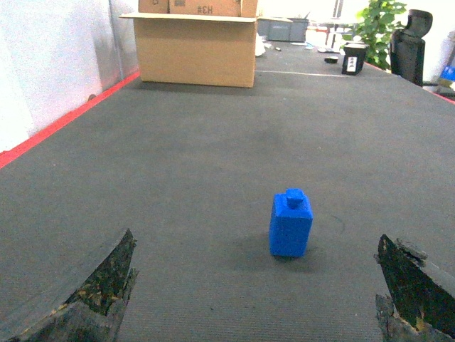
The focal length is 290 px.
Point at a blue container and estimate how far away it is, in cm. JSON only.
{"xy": [291, 220], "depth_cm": 35.3}
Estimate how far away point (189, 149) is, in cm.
66.2
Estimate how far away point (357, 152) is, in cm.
68.6
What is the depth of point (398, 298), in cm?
8.7
